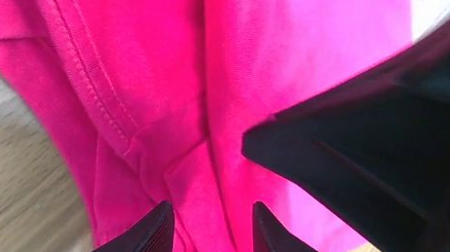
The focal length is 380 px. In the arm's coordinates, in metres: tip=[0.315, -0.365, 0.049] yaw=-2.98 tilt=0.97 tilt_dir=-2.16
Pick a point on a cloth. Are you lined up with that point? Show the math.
Cloth: at (149, 40)
Spot straight below the gripper: (175, 191)
Gap right in the picture ≈ -0.007 m
Gap up in the picture ≈ 0.062 m
Picture right, in the arm's axes = (cos(yaw), sin(yaw)) = (cos(-2.98), sin(-2.98)) = (-0.987, -0.161)
Picture up, in the arm's axes = (-sin(yaw), cos(yaw)) = (0.161, -0.987)
Move = gap right × picture right + gap up × picture up = -0.007 × (-0.987, -0.161) + 0.062 × (0.161, -0.987) = (0.017, -0.060) m
Goal = tip + move = (0.315, -0.365) + (0.017, -0.060) = (0.332, -0.425) m
Length of the move = √(0.017² + (-0.060)²) = 0.062 m
Lined up (within 0.02 m)? 0.062 ≥ 0.02, so no
